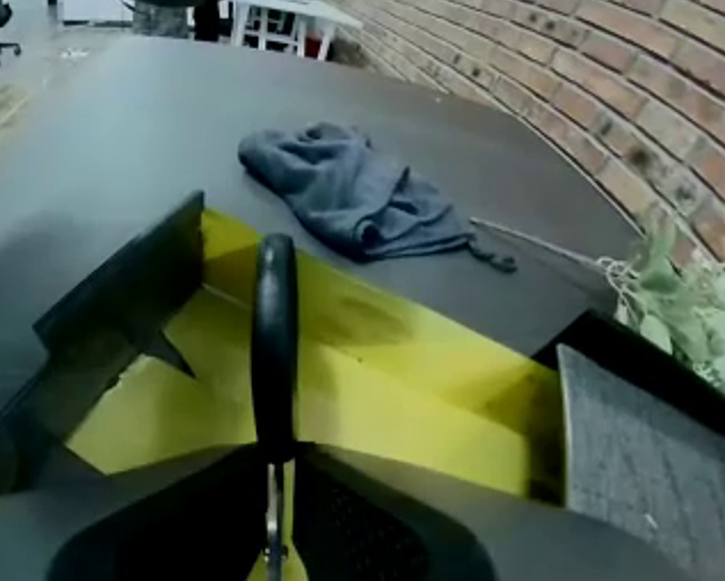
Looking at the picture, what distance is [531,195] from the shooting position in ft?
1.339

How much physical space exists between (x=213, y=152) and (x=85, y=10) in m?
4.431

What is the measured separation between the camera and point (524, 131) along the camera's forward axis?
65.8cm

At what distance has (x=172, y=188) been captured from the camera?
0.200 m

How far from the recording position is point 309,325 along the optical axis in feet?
0.508

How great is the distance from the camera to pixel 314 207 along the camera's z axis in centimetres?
21.7

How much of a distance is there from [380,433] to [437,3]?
1.308 meters

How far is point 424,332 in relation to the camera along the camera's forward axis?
0.141m

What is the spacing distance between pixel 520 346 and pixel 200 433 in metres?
0.193

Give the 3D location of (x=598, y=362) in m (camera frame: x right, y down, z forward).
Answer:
(0.096, 0.029, 0.131)

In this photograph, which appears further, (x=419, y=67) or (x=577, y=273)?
(x=419, y=67)

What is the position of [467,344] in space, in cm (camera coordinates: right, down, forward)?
(4.2, 2.1, 13.9)

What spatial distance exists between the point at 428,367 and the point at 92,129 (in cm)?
30.4

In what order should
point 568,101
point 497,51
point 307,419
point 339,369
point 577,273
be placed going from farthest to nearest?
point 497,51 > point 568,101 > point 577,273 > point 339,369 > point 307,419

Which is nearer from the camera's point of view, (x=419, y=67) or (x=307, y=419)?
(x=307, y=419)

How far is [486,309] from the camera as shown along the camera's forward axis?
23.1 centimetres

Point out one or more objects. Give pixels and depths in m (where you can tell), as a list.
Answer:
- brick wall [659,1]
- open yellow plastic container [442,435]: 0.152 m

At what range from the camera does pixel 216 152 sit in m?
0.244
